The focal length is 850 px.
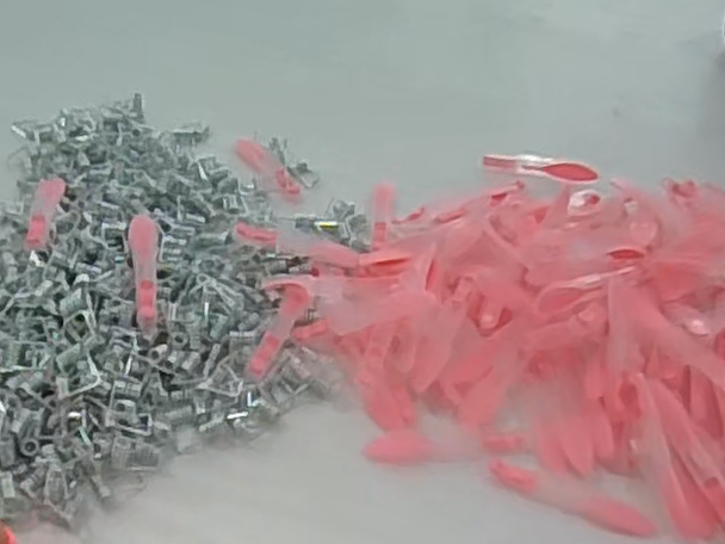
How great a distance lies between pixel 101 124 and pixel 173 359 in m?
0.240

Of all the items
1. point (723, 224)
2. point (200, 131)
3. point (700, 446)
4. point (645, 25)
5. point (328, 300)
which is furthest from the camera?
point (645, 25)

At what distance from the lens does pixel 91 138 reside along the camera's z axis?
574 millimetres

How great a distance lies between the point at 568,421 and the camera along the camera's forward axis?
1.371ft

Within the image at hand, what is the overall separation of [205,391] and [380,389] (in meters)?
0.088

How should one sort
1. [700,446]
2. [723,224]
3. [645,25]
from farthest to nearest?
[645,25] > [723,224] > [700,446]

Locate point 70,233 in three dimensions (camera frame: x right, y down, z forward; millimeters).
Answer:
(-166, -22, 479)

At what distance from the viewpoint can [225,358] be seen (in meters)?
0.438

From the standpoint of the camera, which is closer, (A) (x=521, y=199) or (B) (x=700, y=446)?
(B) (x=700, y=446)

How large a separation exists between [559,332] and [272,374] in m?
0.148

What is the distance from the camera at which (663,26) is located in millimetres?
761

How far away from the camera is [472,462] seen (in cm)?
40.6

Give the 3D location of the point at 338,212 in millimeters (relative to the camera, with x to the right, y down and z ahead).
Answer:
(-16, -38, 547)

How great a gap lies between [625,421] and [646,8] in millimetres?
481

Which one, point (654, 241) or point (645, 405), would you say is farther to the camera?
point (654, 241)

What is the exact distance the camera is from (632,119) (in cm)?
78.7

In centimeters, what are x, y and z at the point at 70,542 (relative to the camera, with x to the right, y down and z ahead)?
(-12.7, 11.8, 36.8)

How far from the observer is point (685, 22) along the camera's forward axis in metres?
0.749

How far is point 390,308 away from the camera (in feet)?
1.484

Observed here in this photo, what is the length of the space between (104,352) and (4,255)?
4.11 inches

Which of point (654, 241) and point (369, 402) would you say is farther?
point (654, 241)

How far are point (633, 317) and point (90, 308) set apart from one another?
28.3 cm

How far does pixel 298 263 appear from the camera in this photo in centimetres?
50.4
